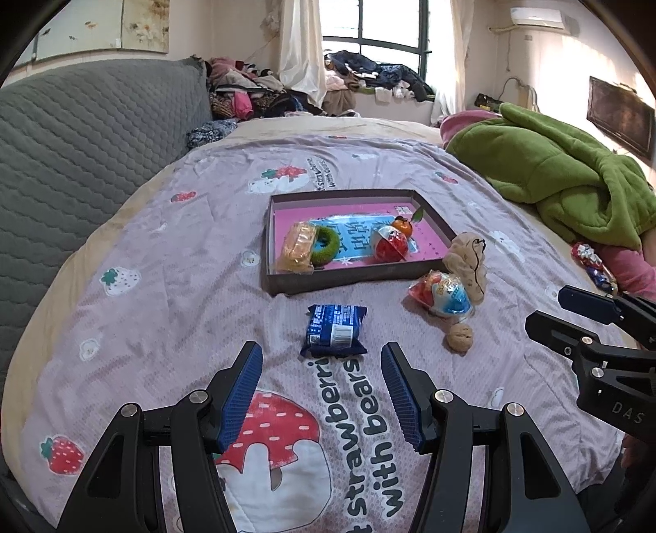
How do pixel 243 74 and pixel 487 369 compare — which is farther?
pixel 243 74

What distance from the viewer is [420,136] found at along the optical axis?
1096mm

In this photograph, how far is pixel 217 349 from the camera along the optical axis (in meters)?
0.254

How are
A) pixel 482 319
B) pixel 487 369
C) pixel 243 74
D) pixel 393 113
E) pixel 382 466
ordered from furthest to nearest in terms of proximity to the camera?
pixel 393 113 > pixel 243 74 > pixel 482 319 > pixel 487 369 > pixel 382 466

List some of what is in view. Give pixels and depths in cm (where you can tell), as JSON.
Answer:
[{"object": "yellow wrapped biscuit pack", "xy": [297, 246], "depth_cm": 32.3}, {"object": "red wrapped surprise egg", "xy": [391, 246], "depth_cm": 32.4}, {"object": "blue snack packet", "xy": [334, 330], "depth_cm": 25.7}, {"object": "green fuzzy ring", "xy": [326, 246]}, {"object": "small mandarin", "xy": [402, 225]}, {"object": "green fleece blanket", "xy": [566, 180]}]

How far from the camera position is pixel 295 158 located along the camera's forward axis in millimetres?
684

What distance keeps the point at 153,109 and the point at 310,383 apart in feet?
3.900

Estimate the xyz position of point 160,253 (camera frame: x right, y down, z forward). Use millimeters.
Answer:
(-285, -48, 373)

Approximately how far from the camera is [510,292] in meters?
0.314

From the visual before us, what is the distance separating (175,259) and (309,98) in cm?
219.3

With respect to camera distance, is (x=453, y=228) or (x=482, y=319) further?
(x=453, y=228)

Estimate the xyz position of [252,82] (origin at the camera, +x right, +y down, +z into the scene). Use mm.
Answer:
(-541, -1502, 1422)

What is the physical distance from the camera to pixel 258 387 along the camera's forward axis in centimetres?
23.1

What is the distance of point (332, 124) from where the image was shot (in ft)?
3.984

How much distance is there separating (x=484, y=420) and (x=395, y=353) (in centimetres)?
4.9

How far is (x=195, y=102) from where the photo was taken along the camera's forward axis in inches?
41.30

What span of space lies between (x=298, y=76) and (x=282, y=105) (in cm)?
57.8

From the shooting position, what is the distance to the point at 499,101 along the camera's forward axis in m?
1.964
